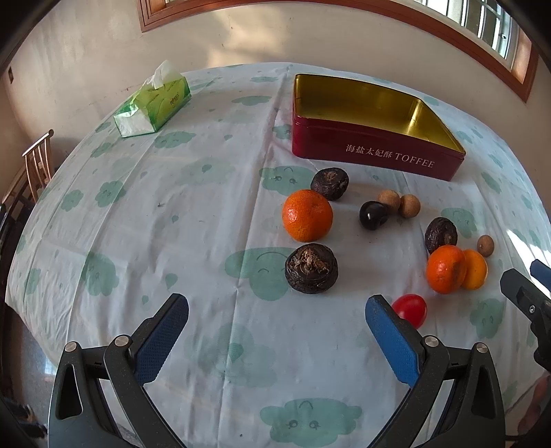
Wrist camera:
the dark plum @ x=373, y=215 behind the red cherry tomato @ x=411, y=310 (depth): 0.049 m
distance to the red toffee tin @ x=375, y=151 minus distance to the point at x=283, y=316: 0.060 m
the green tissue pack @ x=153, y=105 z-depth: 0.251 m
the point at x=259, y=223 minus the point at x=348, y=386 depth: 0.071 m
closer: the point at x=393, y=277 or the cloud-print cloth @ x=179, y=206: the point at x=393, y=277
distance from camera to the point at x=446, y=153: 0.180 m
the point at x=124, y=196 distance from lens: 0.208 m
